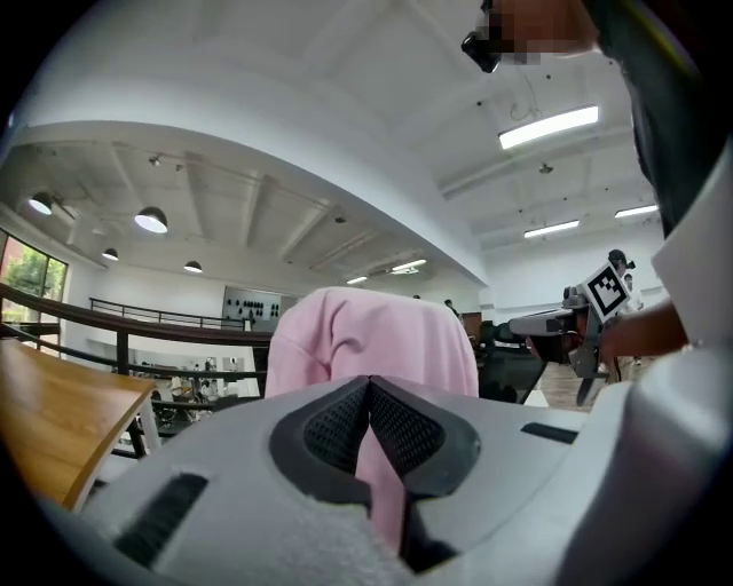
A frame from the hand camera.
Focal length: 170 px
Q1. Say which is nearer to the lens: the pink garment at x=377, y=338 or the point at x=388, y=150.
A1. pink garment at x=377, y=338

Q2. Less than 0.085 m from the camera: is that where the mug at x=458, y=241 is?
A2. not in the image

